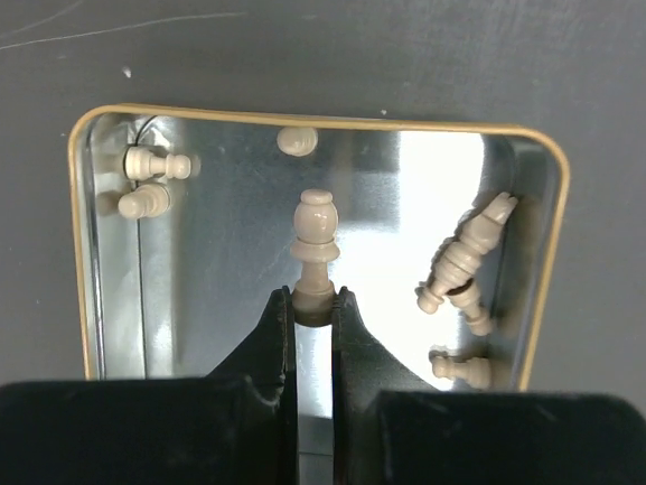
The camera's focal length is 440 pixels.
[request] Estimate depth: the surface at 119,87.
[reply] 21.1 cm
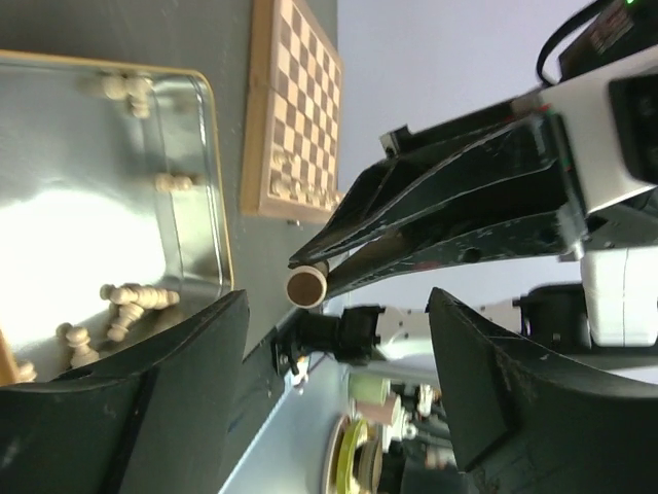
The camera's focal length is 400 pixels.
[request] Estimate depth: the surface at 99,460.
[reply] 6.1 cm
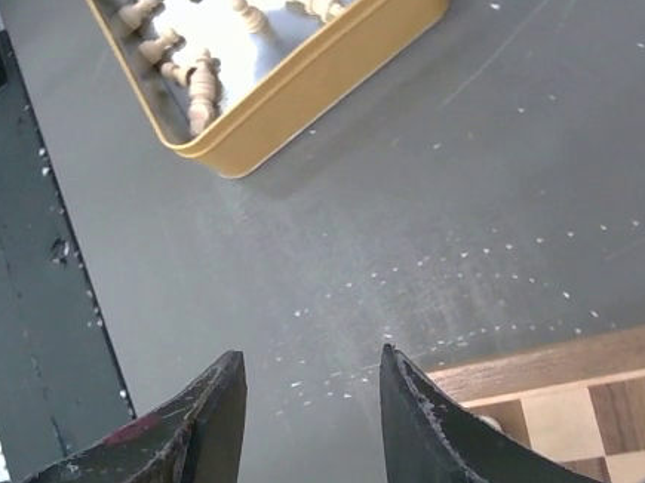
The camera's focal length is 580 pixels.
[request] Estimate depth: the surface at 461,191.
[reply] 32.0 cm
